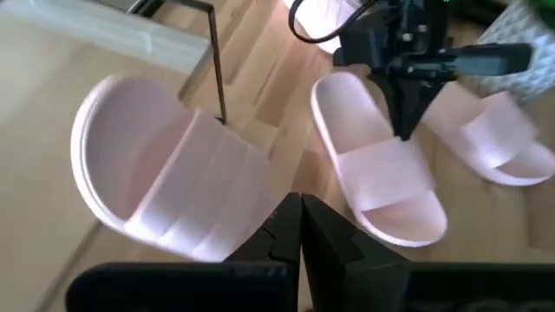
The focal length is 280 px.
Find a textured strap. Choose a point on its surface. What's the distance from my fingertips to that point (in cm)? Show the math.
Where the fingertips would meet: pixel (305, 207), depth ≈ 11.0 cm
Textured strap: pixel (384, 172), depth ≈ 30.6 cm
Ahead = object depth - fingertip depth = 30.6 - 11.0 = 19.6 cm
Right of the fingertips ≈ 10.5 cm
Down from the fingertips ≈ -0.3 cm
Distance = √(ahead² + right² + down²) = √(19.6² + 10.5² + (-0.3)²) = 22.2 cm
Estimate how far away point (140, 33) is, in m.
0.256
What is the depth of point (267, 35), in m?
0.483
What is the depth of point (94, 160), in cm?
16.0
